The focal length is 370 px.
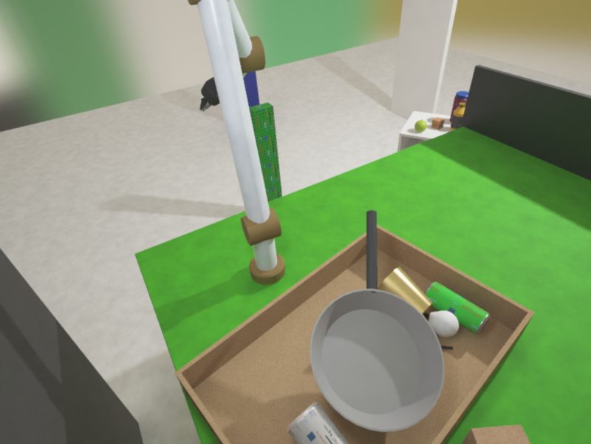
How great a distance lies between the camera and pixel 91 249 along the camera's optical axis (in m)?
2.349

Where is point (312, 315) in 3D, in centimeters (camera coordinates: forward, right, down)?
(85.2, 4.1, 21.8)

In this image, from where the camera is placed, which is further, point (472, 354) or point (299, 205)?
point (299, 205)

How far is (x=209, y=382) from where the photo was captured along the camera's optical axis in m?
0.743

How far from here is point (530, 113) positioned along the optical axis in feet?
4.225

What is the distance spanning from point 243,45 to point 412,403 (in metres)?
0.764

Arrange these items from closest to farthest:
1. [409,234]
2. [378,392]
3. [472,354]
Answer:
[378,392] < [472,354] < [409,234]

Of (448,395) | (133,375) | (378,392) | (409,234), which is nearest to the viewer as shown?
(378,392)

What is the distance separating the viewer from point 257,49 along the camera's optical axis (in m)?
0.798

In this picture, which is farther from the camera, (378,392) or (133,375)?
(133,375)

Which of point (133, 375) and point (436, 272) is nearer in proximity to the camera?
point (436, 272)

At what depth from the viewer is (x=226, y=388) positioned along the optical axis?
0.730 m

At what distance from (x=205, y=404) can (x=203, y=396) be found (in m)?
0.018

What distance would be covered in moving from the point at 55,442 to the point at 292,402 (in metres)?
0.498

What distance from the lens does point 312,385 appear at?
2.380ft

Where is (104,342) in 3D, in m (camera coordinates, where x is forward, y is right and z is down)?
(1.808, -0.946, 0.598)

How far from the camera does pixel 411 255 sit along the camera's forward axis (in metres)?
0.922

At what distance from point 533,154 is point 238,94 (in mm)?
1158

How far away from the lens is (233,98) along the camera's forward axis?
70.5cm

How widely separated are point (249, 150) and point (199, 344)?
1.446ft

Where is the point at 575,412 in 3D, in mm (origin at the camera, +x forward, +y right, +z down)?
(661, 508, 344)

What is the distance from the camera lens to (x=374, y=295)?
28.02 inches

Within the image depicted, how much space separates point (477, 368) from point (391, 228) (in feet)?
1.471
